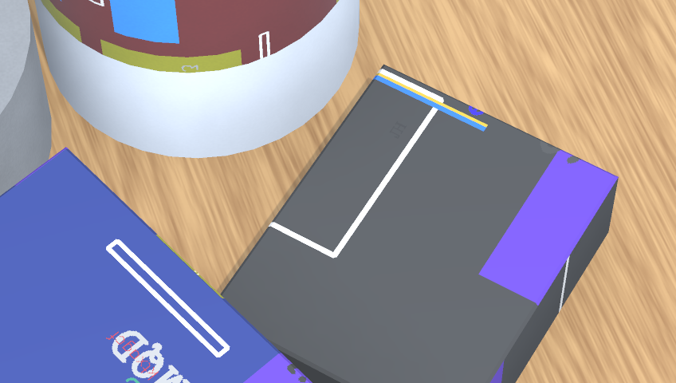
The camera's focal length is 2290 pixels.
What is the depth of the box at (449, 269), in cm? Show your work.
Physical size ≈ 7.3 cm
Edges: (302, 178), (547, 330)
Size in the image = √((547 - 302)² + (330 - 178)²) = 288 px
Depth = focal length · physical size / size in the image = 2290 · 7.3 / 288 = 58.0 cm
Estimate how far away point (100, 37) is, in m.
0.579
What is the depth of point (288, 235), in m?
0.569
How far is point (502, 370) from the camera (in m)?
0.556
